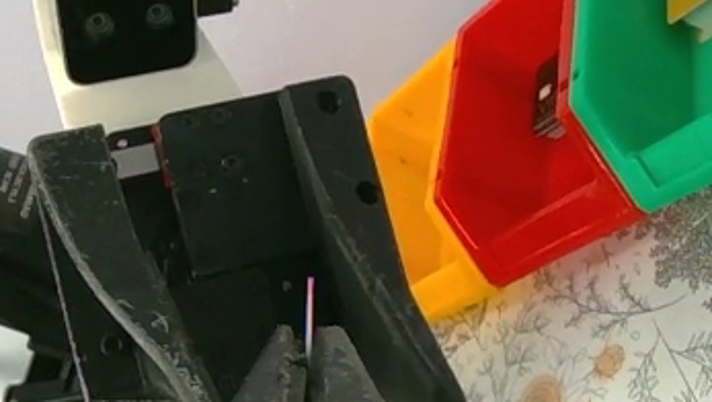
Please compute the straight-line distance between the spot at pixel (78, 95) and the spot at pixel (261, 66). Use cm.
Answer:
Estimated: 49.8 cm.
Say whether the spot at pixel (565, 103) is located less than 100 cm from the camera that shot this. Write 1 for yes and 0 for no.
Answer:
1
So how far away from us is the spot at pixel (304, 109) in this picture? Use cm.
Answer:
I'd say 26.2 cm.
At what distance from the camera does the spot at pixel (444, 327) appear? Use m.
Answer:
About 0.633 m from the camera.
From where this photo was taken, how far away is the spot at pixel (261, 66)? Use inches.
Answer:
The depth is 30.0 in.
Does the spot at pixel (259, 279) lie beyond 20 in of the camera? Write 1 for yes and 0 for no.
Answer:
0
